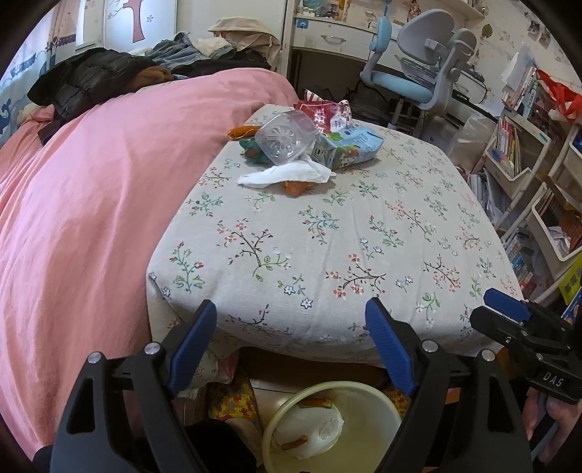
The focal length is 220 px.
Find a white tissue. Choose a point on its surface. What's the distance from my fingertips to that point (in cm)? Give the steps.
Where the fingertips would meet: at (290, 302), depth ≈ 13.1 cm
White tissue: at (287, 175), depth ≈ 25.4 cm
Forward = object depth − fingertip depth = 25.4 − 13.1 = 12.3 cm
Right of the fingertips ≈ -0.4 cm
Down from the fingertips ≈ -11.6 cm
Straight-line distance = √(forward² + right² + down²) = √(12.3² + (-0.4)² + (-11.6)²) = 16.9 cm
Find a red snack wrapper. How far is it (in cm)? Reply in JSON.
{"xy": [323, 112], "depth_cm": 37.0}
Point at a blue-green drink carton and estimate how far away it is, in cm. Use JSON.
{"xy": [350, 148], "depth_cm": 29.6}
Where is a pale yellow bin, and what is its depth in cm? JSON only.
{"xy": [364, 418], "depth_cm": 33.2}
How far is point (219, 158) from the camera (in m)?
0.300
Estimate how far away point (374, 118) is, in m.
1.311
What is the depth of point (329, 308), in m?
0.176
